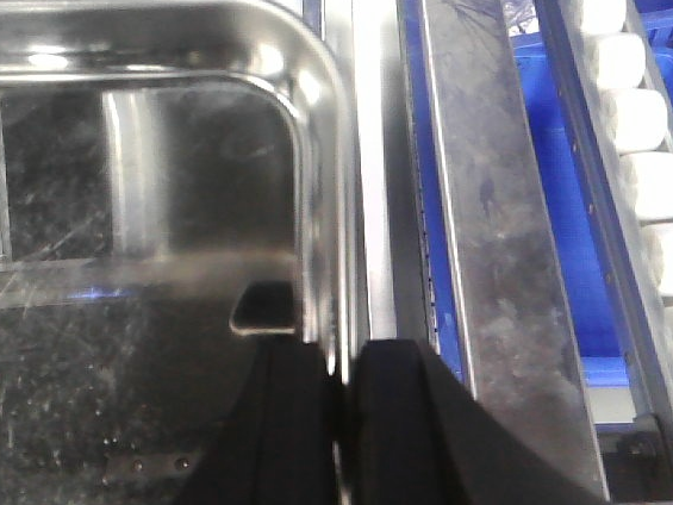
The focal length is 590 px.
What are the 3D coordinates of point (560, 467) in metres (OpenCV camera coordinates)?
(0.068, 0.066, 0.186)

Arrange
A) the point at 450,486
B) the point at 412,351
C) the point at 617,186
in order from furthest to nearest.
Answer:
the point at 617,186, the point at 412,351, the point at 450,486

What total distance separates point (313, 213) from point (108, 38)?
0.267 ft

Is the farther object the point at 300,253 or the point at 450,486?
the point at 300,253

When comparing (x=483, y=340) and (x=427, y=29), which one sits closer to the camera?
(x=483, y=340)

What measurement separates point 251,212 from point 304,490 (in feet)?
0.391

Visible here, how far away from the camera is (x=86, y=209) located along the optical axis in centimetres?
19.0

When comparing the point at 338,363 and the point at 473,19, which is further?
the point at 473,19

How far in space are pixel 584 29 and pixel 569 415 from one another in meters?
0.186

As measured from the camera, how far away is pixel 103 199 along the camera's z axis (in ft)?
0.622

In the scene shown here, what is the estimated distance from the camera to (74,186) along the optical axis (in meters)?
0.191

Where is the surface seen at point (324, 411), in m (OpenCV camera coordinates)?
(-0.002, 0.024, 0.091)

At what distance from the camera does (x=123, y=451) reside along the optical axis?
173mm

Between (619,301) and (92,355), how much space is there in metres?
0.196

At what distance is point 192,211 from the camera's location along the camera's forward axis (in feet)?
0.606

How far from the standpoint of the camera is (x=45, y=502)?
16.9 centimetres

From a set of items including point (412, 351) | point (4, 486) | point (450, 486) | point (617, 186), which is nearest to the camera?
point (450, 486)

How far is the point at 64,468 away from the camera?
172 millimetres

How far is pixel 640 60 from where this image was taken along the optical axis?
0.887 feet

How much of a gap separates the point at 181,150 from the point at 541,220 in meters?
0.129

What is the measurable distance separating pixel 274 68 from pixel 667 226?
0.169 meters

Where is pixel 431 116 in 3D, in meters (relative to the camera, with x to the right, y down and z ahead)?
(0.038, -0.055, 0.235)

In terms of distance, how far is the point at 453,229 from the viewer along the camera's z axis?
0.216 metres
